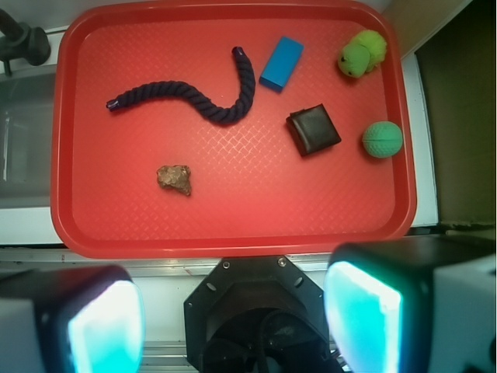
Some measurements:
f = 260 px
Q1. What's the camera's distance to the black block at x=314, y=129?
A1. 26.9 centimeters

Q2. Could you tell me the width of the teal ball at x=382, y=139?
A2. 4.2 centimeters

Q3. Estimate how far the yellow-green ball at x=362, y=54 lies from the rock at x=175, y=179 in the physical scene.
A3. 24.2 centimeters

Q4. distance camera the yellow-green ball at x=362, y=54
A4. 26.8 centimeters

Q5. Give me the range from the camera to the blue block at x=282, y=64.
A5. 28.6 centimeters

